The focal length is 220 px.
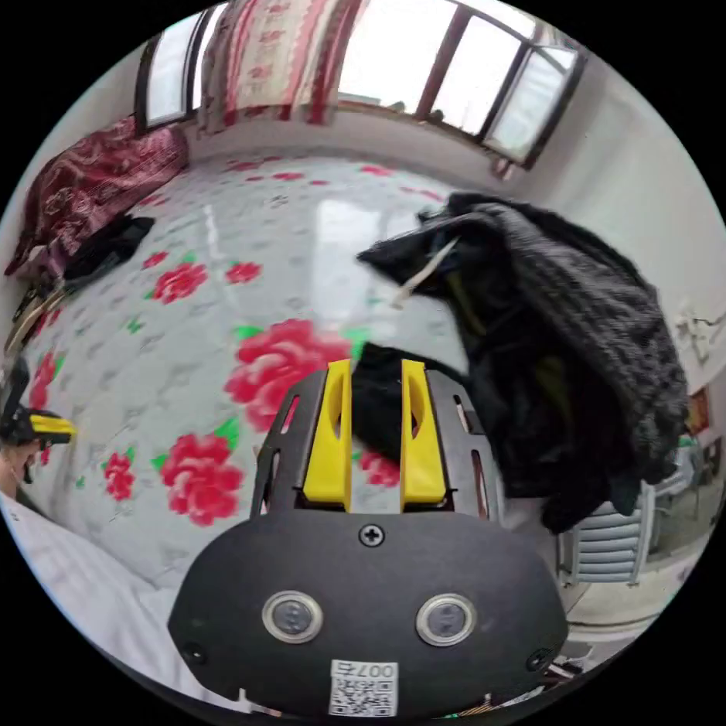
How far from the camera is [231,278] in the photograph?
0.413 meters

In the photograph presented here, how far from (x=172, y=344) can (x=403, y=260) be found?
21.89 inches

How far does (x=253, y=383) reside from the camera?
319mm

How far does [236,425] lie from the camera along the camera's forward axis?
282 millimetres

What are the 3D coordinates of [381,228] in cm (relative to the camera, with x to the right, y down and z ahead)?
(5.8, -43.1, 62.2)

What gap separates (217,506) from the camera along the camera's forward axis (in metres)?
0.218

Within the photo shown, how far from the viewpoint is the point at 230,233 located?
1.617 feet

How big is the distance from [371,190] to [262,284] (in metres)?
0.762

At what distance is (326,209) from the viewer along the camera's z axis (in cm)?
63.0

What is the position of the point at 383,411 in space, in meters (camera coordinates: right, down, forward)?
(0.032, 0.075, 0.328)

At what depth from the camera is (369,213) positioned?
2.181ft

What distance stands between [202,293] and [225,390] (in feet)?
0.803

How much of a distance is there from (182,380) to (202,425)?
91mm

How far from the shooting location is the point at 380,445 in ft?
1.006

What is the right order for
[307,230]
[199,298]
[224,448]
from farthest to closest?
[307,230], [199,298], [224,448]

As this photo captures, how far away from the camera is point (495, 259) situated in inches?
15.71

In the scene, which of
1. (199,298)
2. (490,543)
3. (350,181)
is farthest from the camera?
(350,181)

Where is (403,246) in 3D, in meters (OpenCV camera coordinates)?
(0.118, -0.340, 0.576)

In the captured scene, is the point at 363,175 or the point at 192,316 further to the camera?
the point at 363,175

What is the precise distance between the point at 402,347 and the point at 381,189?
902 mm

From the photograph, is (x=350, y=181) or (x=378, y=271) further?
(x=350, y=181)

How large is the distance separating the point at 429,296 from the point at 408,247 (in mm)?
190

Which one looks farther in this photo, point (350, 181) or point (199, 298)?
point (350, 181)
